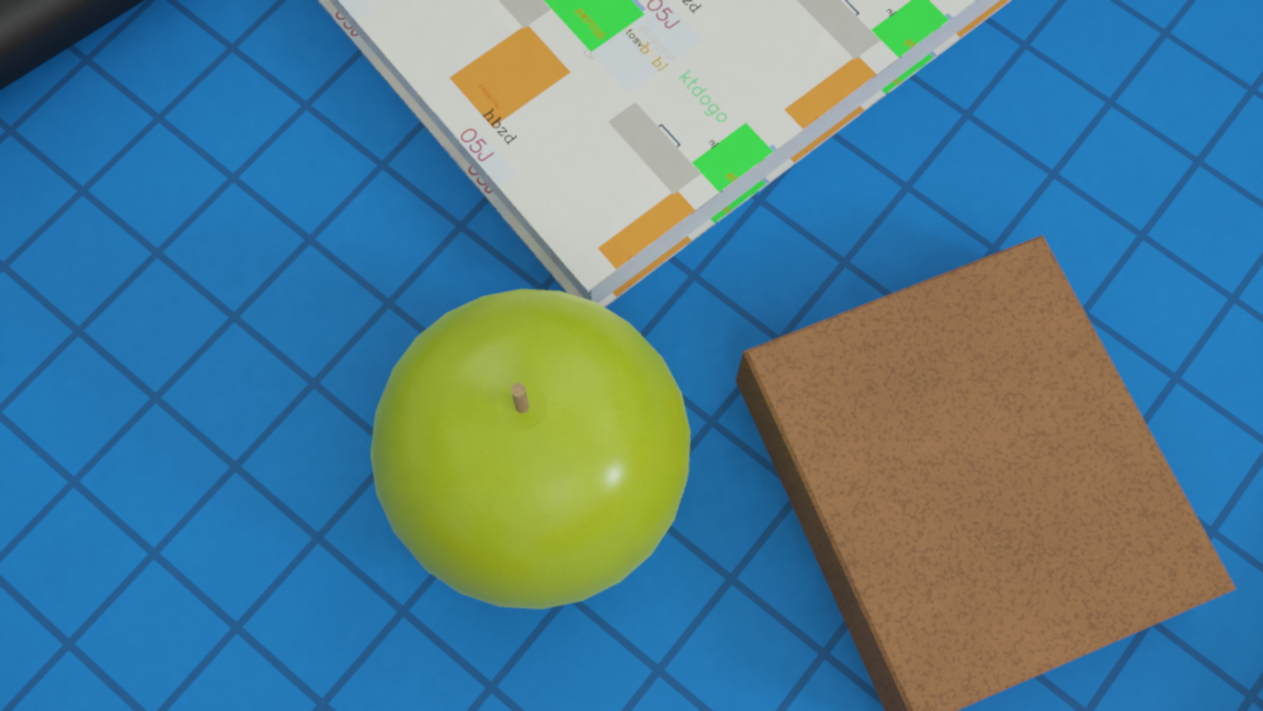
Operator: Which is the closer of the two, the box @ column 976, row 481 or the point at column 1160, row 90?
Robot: box @ column 976, row 481
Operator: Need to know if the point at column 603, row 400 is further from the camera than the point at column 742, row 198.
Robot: No
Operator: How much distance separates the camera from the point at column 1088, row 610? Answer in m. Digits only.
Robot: 0.269
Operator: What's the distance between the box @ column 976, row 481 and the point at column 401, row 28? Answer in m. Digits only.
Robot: 0.163
